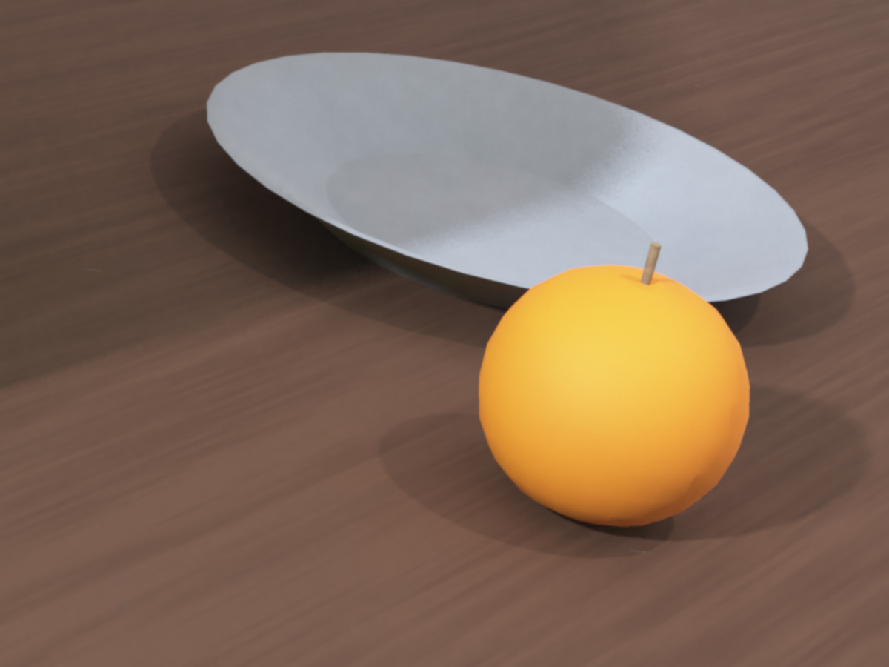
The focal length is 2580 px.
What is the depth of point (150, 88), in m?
0.83
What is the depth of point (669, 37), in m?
1.03
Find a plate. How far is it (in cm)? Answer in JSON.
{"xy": [498, 176], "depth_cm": 82.1}
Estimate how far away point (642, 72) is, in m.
0.97
